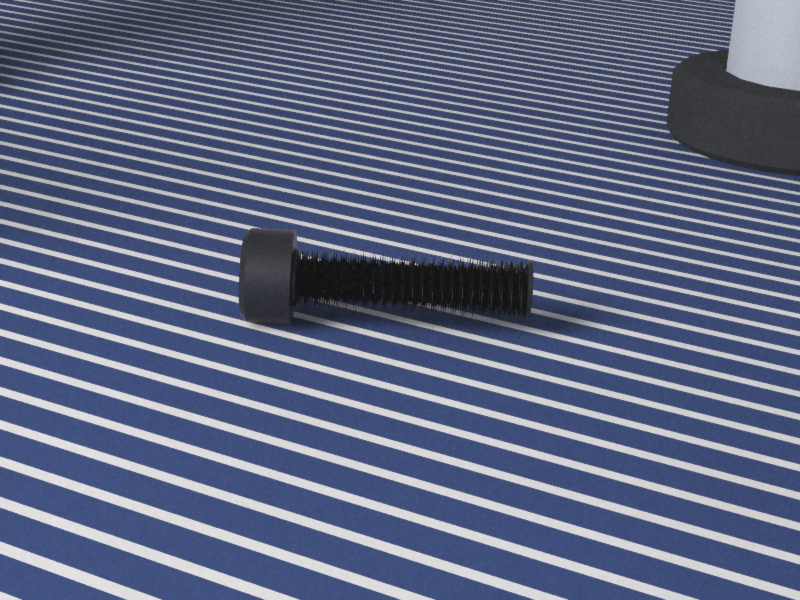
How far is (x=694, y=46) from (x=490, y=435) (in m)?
0.586

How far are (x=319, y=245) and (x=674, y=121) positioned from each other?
9.38 inches

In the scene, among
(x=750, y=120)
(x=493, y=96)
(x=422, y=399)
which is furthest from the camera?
(x=493, y=96)

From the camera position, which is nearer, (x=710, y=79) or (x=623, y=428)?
(x=623, y=428)

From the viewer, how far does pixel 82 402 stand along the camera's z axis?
0.427 meters

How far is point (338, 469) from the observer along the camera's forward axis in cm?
39.7

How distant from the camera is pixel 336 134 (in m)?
0.708

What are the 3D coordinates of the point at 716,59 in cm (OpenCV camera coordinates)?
(16.0, -12.1, 74.5)

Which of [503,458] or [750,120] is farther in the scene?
[750,120]

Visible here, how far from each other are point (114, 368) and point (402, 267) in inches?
3.86

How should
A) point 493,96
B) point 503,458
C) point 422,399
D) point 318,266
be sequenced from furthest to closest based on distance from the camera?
point 493,96 → point 318,266 → point 422,399 → point 503,458

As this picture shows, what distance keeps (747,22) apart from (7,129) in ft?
1.150

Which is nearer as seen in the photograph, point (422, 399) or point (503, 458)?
point (503, 458)

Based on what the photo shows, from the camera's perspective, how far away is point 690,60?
73.9cm

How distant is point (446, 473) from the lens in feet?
1.307

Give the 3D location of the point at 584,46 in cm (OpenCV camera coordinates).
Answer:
(11.6, -15.9, 92.9)

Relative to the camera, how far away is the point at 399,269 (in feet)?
1.573

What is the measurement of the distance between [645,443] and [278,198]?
24.1 centimetres

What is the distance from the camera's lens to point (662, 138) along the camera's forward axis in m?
0.732

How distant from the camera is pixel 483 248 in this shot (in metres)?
0.568

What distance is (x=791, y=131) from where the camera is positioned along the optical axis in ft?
2.204

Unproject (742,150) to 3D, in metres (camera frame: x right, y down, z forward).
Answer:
(0.159, -0.069, 0.684)

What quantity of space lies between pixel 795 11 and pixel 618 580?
0.403 metres
